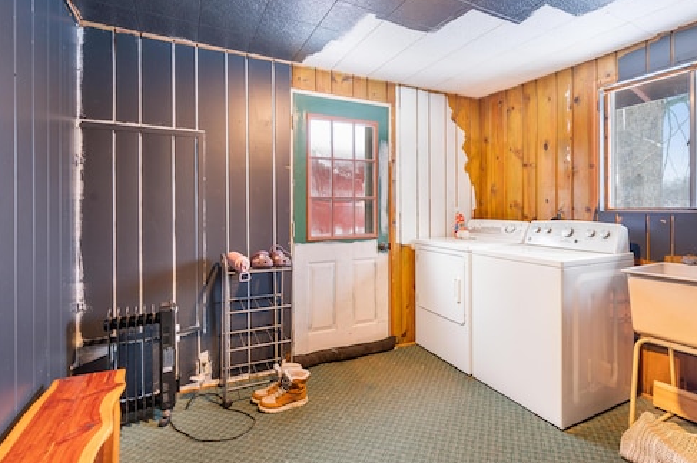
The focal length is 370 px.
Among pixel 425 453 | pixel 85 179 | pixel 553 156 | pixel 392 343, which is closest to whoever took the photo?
pixel 425 453

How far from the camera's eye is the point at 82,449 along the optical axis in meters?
1.29

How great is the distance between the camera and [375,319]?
3138 millimetres

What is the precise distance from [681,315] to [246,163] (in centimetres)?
264

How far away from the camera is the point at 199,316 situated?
8.41 ft

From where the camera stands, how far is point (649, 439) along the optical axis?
1711 millimetres

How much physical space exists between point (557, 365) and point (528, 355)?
0.19 m

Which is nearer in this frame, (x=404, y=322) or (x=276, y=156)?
(x=276, y=156)

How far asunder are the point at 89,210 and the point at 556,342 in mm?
2738

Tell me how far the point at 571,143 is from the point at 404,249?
5.13 ft

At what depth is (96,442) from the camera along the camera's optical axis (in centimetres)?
133

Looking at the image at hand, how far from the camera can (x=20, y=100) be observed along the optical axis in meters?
1.40

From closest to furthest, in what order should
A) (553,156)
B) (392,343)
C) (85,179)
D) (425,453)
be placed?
(425,453) < (85,179) < (553,156) < (392,343)

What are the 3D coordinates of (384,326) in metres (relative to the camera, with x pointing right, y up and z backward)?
(0.32, -0.80, -3.17)

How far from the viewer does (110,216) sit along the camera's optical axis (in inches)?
91.2

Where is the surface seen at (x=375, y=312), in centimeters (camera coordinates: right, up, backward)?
(25, -67, -314)

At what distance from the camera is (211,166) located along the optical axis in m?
2.52

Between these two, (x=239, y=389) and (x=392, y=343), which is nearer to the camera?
(x=239, y=389)

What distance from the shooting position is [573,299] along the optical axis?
6.36 ft

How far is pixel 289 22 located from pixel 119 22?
3.24ft

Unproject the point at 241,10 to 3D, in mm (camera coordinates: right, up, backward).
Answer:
(-573, 1206, -1973)

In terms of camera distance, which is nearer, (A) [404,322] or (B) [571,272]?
(B) [571,272]

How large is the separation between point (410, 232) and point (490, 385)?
52.8 inches
